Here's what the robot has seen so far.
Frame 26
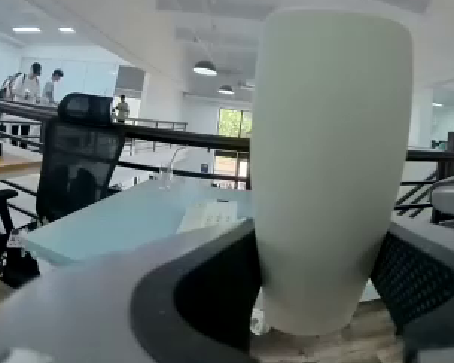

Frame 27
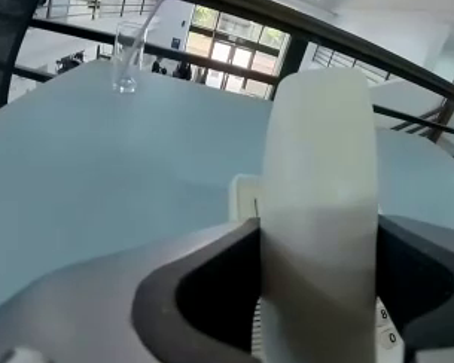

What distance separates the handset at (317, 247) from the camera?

9 centimeters

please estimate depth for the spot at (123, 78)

44 centimeters

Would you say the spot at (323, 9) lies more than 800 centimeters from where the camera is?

no

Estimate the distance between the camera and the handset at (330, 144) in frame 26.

8 centimeters

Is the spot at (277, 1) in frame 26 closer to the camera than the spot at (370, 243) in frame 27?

no

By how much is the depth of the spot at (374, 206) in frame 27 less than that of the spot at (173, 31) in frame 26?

556 centimeters

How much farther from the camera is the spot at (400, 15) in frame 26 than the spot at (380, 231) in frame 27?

253 centimeters

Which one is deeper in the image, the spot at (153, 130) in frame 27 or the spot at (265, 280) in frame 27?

the spot at (153, 130) in frame 27

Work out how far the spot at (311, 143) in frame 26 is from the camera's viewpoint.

8 centimeters

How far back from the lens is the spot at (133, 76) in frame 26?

552 centimeters

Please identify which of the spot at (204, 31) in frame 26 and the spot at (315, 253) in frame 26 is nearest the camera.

the spot at (315, 253) in frame 26

